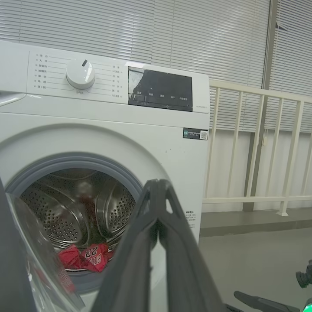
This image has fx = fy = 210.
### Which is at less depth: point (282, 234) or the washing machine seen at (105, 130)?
washing machine seen at (105, 130)

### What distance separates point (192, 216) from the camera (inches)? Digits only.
20.4

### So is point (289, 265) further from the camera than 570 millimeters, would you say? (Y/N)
Y

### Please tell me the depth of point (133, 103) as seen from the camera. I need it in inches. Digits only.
17.9

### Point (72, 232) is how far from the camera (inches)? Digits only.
32.6

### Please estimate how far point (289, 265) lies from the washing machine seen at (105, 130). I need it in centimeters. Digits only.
136.0

